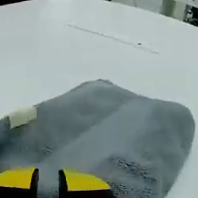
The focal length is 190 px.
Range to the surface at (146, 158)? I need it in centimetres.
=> 17.6 centimetres
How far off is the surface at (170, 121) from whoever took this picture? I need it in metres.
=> 0.218 metres
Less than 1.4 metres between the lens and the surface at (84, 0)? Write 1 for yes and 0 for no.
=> 1
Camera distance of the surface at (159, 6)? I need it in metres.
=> 2.348 metres
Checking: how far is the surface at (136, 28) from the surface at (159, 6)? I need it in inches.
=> 82.8 inches
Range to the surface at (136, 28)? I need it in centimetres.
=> 63.5 centimetres
